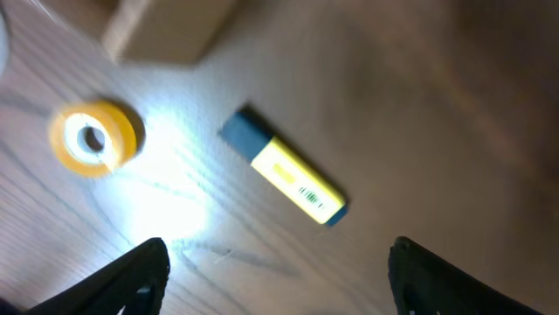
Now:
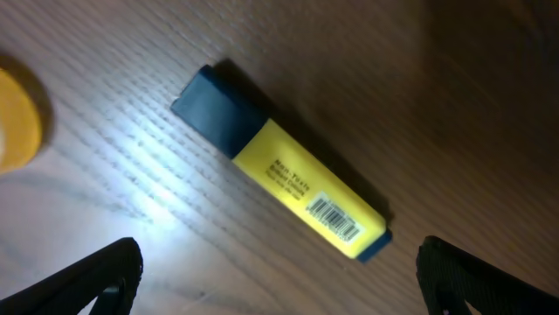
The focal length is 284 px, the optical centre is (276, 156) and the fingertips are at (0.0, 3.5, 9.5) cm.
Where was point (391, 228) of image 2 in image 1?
[349, 207]
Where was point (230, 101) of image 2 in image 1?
[252, 130]
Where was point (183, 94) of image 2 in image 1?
[225, 127]
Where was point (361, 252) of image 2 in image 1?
[327, 220]
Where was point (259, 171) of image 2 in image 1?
[266, 170]
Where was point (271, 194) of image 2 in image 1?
[273, 184]
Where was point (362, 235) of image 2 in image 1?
[328, 209]
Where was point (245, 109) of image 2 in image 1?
[260, 134]
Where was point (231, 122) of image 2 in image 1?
[251, 141]
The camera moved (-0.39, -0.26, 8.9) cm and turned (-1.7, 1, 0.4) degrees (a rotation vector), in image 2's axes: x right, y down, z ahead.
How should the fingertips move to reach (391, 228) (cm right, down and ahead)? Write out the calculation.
In image 1: (349, 207)
Lens distortion: small
Without the rotation = (349, 207) rotated by (1.7, -1, -0.4) degrees = (344, 198)
Shift in x = 344 - 391 = -47 px
Pixels from centre = 344 - 276 = 68 px
Depth = (focal length × move right - pixels from centre × move ahead) / shift = (284 × (-0.39) - 68 × 8.9) / (-47) = (-110.76 - 605.2) / (-47) = -715.96 / (-47) = 15.2 cm
Right of the camera = (x - centre x) × depth / focal length = (391 - 276) × 15.2 / 284 = 6.2 cm
Down from the camera = (y - centre y) × depth / focal length = (228 - 156) × 15.2 / 284 = 3.9 cm
From the fingertips = (right, down, depth) - fingertips = (6.2, 3.9, 15.2) - (0.0, 3.5, 9.5) = (6.2, 0.4, 5.7) cm
Would the fingertips close on that exact spot? no
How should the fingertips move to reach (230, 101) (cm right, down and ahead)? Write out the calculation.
In image 1: (252, 130)
Lens distortion: small
Without the rotation = (252, 130) rotated by (1.7, -1, -0.4) degrees = (247, 122)
Shift in y = 122 - 101 = 21 px
Pixels from centre = 122 - 156 = -34 px
Depth = (focal length × move down - pixels from centre × move ahead) / shift = (284 × (-0.26) - (-34) × 8.9) / 21 = (-73.84 - (-302.6)) / 21 = 228.76 / 21 = 10.9 cm
Right of the camera = (x - centre x) × depth / focal length = (230 - 276) × 10.9 / 284 = -1.8 cm
Down from the camera = (y - centre y) × depth / focal length = (101 - 156) × 10.9 / 284 = -2.1 cm
From the fingertips = (right, down, depth) - fingertips = (-1.8, -2.1, 10.9) - (0.0, 3.5, 9.5) = (-1.8, -5.6, 1.4) cm
Would the fingertips close on that exact spot? no
